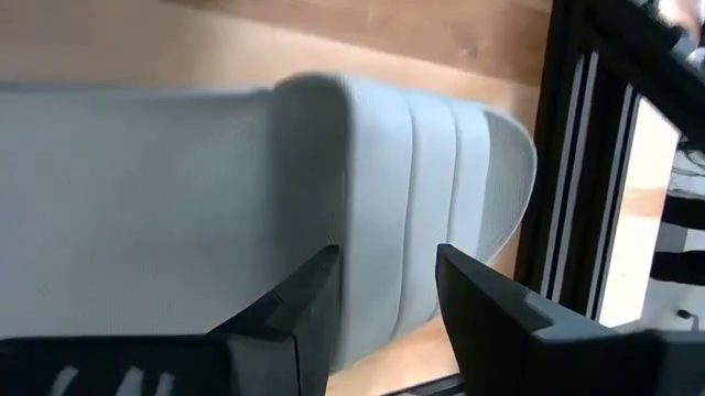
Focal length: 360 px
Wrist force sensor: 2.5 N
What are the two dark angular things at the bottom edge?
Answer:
They are the gripper's fingers.
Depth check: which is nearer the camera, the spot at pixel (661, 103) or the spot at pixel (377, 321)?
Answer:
spot at pixel (377, 321)
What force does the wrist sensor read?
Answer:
2.5 N
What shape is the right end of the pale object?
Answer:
Its right end is rounded.
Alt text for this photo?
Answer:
Gripper over a pale slide sandal
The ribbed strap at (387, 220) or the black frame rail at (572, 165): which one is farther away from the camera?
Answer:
black frame rail
